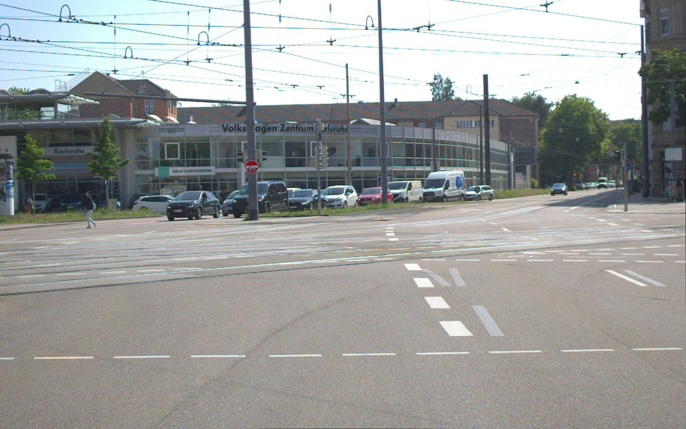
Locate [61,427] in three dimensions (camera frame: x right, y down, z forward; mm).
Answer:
(-1792, 1380, 7854)

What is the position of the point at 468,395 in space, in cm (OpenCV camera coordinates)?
(97, 139, 924)

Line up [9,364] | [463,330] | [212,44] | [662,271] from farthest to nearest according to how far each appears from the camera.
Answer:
1. [212,44]
2. [662,271]
3. [463,330]
4. [9,364]

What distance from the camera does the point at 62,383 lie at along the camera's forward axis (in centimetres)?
982

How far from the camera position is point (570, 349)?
39.2 feet

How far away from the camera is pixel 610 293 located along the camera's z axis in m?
17.8

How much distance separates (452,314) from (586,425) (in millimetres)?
7159

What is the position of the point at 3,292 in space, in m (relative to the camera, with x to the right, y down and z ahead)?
(-4.98, 1.20, 18.10)

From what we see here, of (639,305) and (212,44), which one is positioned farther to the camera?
(212,44)

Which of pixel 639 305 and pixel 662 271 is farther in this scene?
pixel 662 271

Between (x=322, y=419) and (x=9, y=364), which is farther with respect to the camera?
(x=9, y=364)

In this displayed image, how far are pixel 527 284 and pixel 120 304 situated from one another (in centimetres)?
654

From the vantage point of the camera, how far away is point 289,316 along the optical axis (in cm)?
1498

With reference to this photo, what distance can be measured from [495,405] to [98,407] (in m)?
2.82

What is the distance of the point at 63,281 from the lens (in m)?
20.0

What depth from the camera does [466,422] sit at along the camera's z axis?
820 centimetres

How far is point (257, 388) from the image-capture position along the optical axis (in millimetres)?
9663

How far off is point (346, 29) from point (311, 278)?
11655 millimetres

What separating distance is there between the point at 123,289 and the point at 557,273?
7388 mm

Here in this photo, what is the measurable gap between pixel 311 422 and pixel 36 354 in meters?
4.28

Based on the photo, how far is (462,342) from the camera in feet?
41.3

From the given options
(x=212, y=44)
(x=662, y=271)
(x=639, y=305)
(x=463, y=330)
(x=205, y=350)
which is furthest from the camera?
(x=212, y=44)

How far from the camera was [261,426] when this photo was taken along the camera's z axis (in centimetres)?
813
